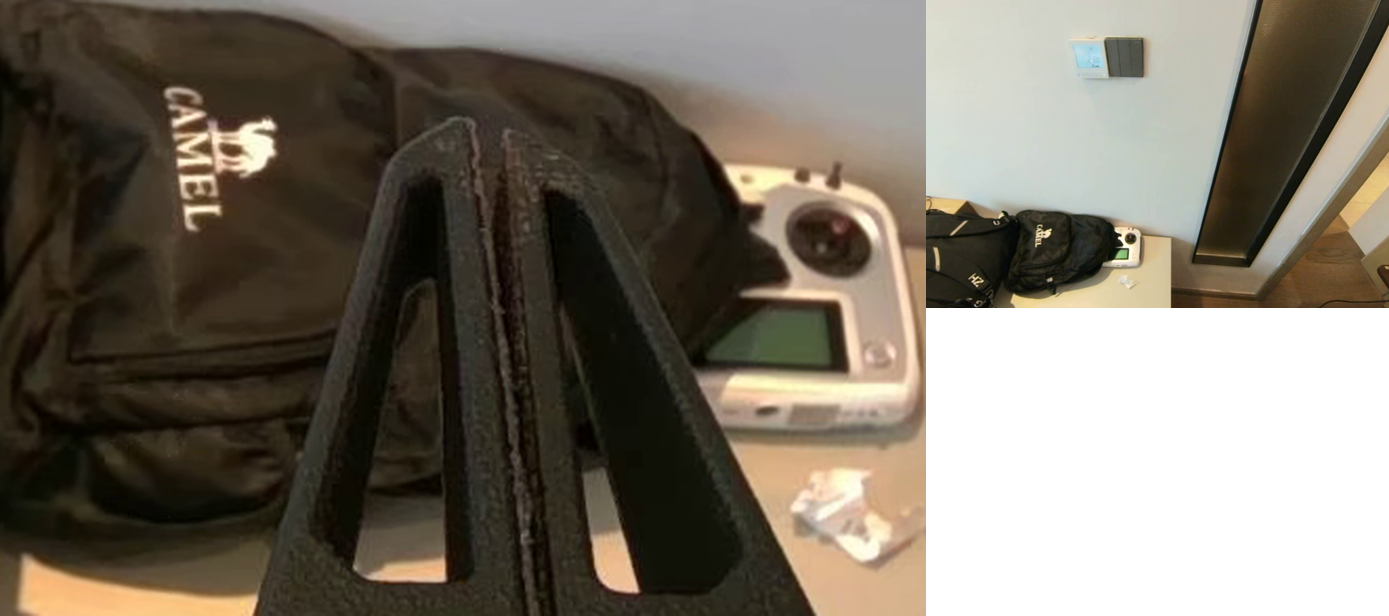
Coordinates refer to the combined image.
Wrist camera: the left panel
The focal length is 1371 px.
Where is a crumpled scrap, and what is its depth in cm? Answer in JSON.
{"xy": [851, 517], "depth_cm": 67.4}
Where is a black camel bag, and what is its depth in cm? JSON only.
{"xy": [203, 265], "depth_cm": 64.4}
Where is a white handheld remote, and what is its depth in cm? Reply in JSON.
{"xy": [816, 327], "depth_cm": 71.8}
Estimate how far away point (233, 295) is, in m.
0.640
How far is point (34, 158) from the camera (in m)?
0.715
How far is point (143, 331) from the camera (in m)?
0.636
